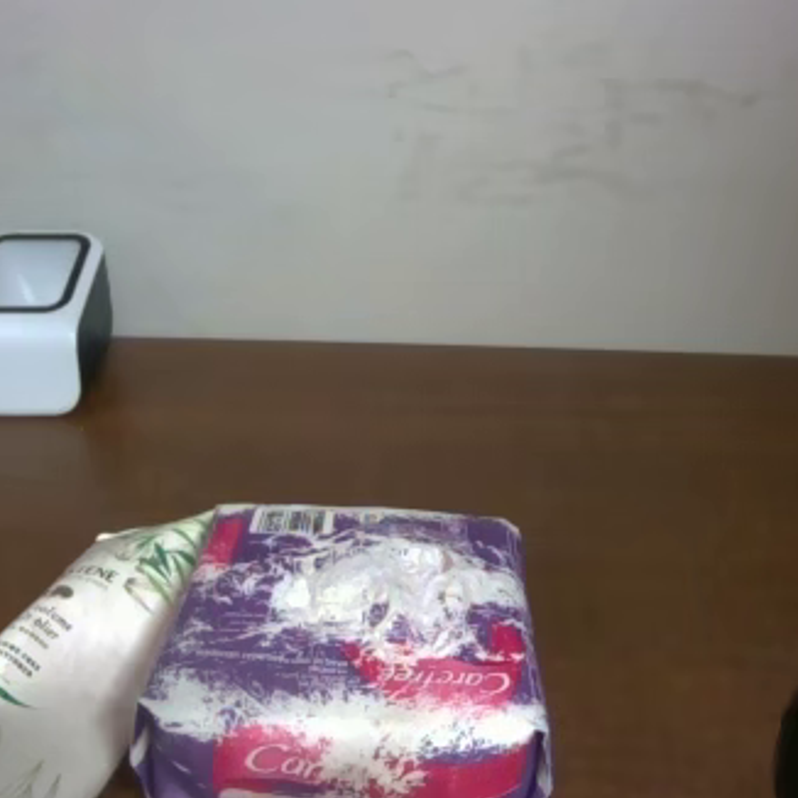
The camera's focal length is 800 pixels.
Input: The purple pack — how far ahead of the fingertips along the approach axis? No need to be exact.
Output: About 0.11 m
